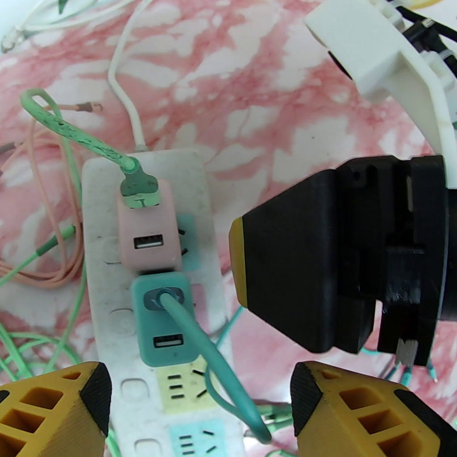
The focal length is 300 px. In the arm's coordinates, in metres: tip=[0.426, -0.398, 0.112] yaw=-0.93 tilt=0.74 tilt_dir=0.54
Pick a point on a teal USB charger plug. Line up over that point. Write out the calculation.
Teal USB charger plug: pixel (163, 345)
Going straight down, the gripper lands at: (177, 356)
Error right in the image ~ -0.006 m
Error up in the image ~ 0.006 m
Image right, in the arm's axes = (cos(yaw), sin(yaw)) = (cos(-0.93), sin(-0.93)) = (0.598, -0.802)
Image up, in the arm's axes = (-sin(yaw), cos(yaw)) = (0.802, 0.598)
Move = error right * image right + error up * image up = -0.006 * (0.598, -0.802) + 0.006 * (0.802, 0.598) = (0.001, 0.008) m
Target = tip + move = (0.426, -0.398) + (0.001, 0.008) = (0.427, -0.390) m
Length of the move = sqrt(0.001**2 + 0.008**2) = 0.008 m
Lined up before moving (within 0.02 m)? 0.008 < 0.02, so yes
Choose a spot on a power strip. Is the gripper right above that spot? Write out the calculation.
Power strip: pixel (164, 413)
Going straight down, the gripper lands at: (177, 356)
Error right in the image ~ -0.006 m
Error up in the image ~ -0.043 m
Image right, in the arm's axes = (cos(yaw), sin(yaw)) = (cos(-0.93), sin(-0.93)) = (0.598, -0.802)
Image up, in the arm's axes = (-sin(yaw), cos(yaw)) = (0.802, 0.598)
Move = error right * image right + error up * image up = -0.006 * (0.598, -0.802) + (-0.043) * (0.802, 0.598) = (-0.038, -0.021) m
Target = tip + move = (0.426, -0.398) + (-0.038, -0.021) = (0.388, -0.419) m
Length of the move = sqrt((-0.038)**2 + (-0.021)**2) = 0.043 m
Lined up (within 0.02 m)? 0.043 >= 0.02, so no
